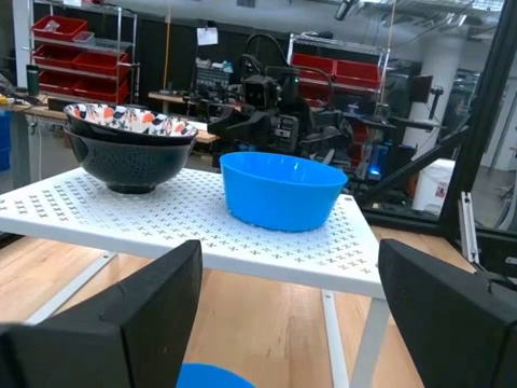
Projected onto the approach axis, the distance from the fingertips to the bright blue mini bowl seen at x=282, y=189 comes to 163 millimeters.
The white perforated board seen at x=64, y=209 is positioned to the gripper's left.
The approach-axis offset between the TCP and the white perforated board is 154 millimeters.
